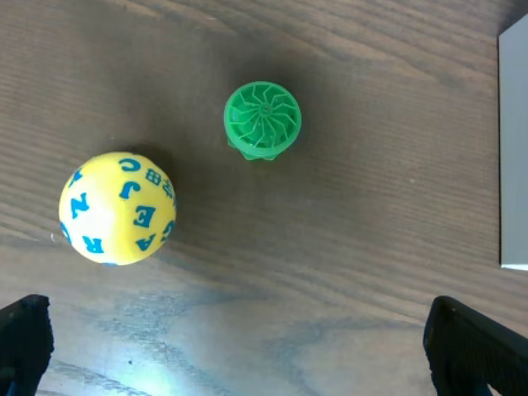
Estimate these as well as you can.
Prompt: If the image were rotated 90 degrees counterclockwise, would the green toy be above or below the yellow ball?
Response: Above

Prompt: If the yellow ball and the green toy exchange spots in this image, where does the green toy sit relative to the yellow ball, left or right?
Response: Left

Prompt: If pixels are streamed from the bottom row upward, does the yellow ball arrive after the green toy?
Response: No

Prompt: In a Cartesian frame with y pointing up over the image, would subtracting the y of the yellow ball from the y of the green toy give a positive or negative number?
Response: Positive

